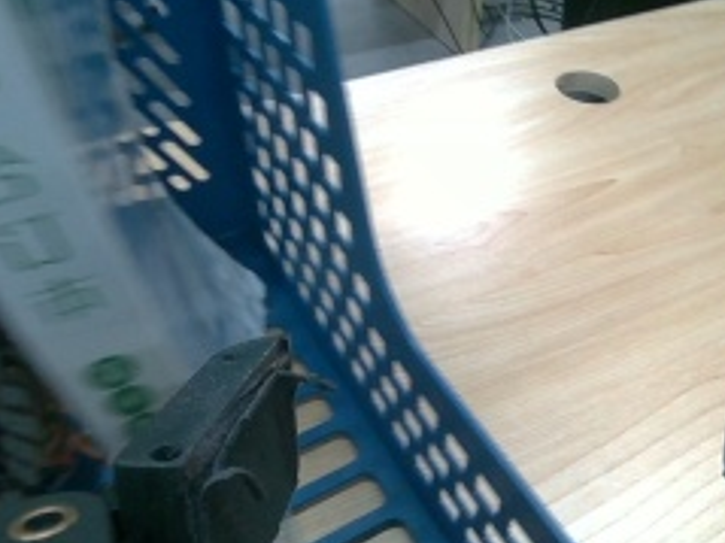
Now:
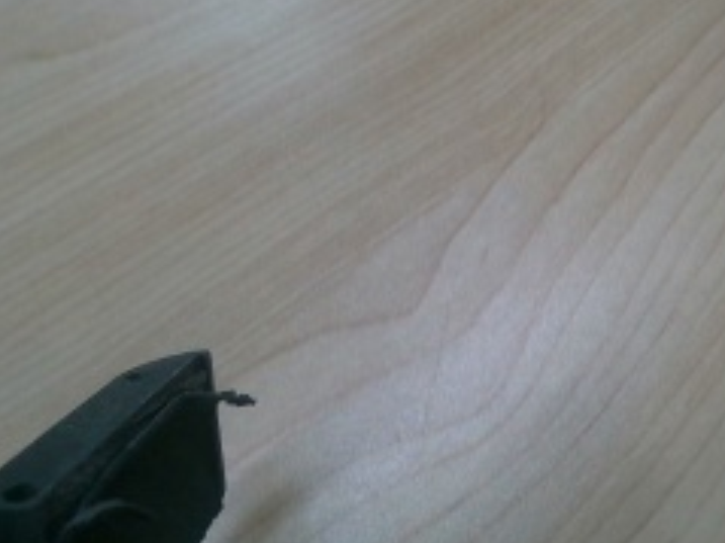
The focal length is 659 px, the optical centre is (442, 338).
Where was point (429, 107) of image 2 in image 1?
out of view
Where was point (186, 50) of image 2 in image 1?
[662, 259]
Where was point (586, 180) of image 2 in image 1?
out of view
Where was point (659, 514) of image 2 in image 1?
out of view
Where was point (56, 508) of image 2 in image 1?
on the gripper
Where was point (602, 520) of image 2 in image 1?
out of view
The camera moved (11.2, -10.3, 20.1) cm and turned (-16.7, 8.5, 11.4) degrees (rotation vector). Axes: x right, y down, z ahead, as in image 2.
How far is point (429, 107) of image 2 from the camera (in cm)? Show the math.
Same point in image 1: out of view, so can't triangulate
Depth by eye ≈ 15.6 cm
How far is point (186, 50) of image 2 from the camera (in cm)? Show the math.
Same point in image 1: (662, 259)
Lens distortion: small
Without the rotation = (662, 259) rotated by (16.7, -8.5, -11.4) degrees = (532, 23)
Parallax in x = 532 - 186 = 346 px
Pixels from centre = 532 - 442 = 90 px
Depth = (focal length · move right - pixels from centre · move ahead) / parallax = (659 · 11.2 - 90 · 20.1) / 346 = (7380.8 - 1809) / 346 = 5571.8 / 346 = 16.1 cm
